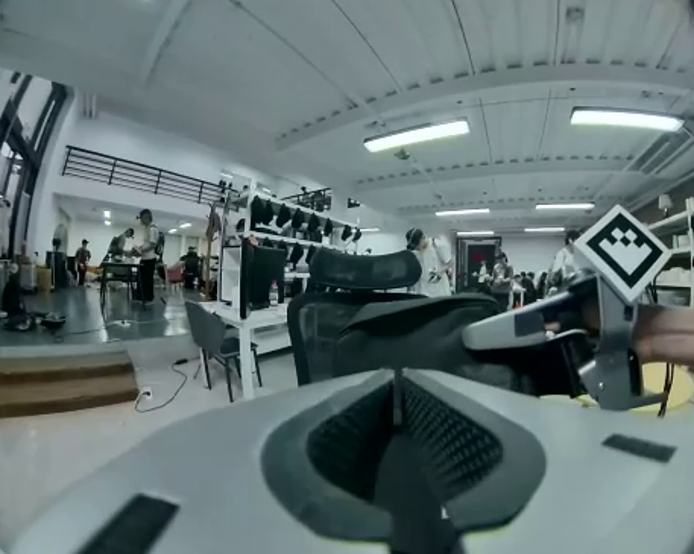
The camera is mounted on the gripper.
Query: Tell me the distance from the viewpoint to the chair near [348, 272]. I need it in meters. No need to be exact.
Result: 0.76
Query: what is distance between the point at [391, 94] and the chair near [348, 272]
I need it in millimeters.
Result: 2161
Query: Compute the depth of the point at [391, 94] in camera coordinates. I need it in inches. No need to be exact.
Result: 74
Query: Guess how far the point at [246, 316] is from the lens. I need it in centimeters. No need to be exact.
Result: 130
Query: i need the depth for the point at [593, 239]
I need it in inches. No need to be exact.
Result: 4
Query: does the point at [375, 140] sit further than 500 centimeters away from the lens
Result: no
